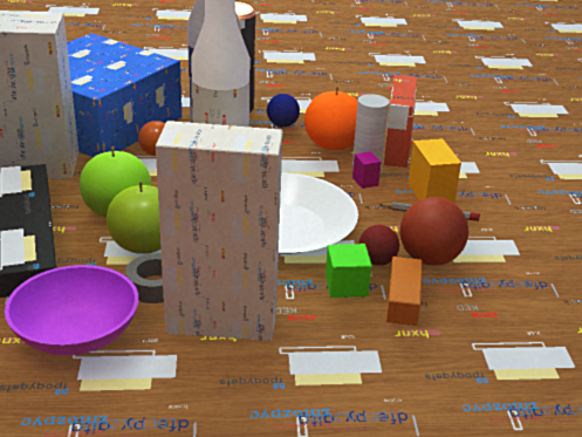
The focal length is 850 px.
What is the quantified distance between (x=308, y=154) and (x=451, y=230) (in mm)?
273

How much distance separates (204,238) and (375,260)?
20.0 centimetres

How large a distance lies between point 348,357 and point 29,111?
1.406 ft

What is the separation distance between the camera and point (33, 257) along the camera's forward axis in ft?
2.529

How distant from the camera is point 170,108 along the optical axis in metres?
1.050

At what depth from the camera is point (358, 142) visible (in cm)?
95.8

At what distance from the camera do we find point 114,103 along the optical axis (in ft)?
3.150

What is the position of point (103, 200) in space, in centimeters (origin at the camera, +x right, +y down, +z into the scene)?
(-18.1, -1.7, 84.0)

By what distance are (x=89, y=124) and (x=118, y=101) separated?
0.041m

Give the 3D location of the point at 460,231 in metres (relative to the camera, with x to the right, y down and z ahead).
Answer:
(0.160, 0.012, 0.791)

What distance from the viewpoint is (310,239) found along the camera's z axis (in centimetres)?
85.0

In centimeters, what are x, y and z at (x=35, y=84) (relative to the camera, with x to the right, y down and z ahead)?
(-25.6, -13.5, 87.7)

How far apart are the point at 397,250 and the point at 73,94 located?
0.404m

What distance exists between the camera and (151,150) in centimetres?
97.1

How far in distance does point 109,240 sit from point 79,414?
231 mm

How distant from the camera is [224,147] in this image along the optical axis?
634mm

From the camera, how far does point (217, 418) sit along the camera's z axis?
0.648 meters

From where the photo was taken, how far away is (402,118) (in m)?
0.959
